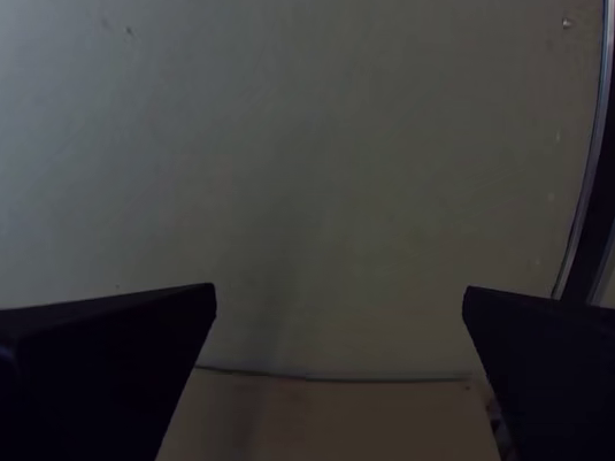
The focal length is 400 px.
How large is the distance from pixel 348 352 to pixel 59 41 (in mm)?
683

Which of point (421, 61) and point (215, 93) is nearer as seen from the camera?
point (421, 61)

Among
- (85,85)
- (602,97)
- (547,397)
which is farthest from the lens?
(85,85)

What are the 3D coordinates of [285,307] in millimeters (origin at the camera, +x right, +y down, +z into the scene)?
(-35, 121, 613)

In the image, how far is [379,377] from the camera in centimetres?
66.1

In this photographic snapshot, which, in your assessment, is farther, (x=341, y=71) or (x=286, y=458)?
(x=286, y=458)

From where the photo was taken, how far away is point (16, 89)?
0.501 metres

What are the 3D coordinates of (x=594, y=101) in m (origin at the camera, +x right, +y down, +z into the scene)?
(0.403, -0.175, 0.426)

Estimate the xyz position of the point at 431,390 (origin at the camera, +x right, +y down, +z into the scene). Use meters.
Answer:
(0.205, 0.278, 0.614)

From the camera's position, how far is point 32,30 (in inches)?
17.95

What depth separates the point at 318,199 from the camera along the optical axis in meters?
0.531

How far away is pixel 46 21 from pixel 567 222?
0.864m

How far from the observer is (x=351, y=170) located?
50.9cm

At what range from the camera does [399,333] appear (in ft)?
2.024

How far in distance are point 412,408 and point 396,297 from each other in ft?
0.634

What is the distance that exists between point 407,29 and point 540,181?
282 mm

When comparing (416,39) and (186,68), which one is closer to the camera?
(416,39)

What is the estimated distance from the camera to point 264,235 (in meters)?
0.562

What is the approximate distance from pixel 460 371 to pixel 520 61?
527 millimetres

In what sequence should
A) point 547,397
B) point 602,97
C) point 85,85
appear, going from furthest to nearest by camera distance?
1. point 85,85
2. point 602,97
3. point 547,397

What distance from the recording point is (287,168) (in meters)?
0.516

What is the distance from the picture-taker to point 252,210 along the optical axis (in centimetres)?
54.8

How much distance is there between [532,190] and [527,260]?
11.6 cm
